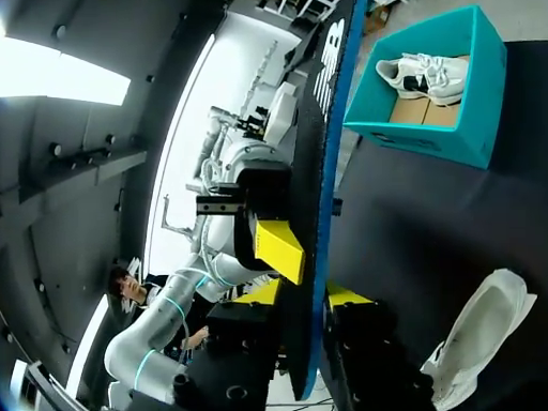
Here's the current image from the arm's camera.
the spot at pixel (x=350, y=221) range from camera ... 640 mm
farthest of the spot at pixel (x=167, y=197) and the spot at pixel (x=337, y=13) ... The spot at pixel (x=167, y=197)
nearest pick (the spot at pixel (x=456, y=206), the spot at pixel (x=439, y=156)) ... The spot at pixel (x=456, y=206)
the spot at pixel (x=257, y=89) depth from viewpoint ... 3630 mm
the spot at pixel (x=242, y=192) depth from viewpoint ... 197 mm
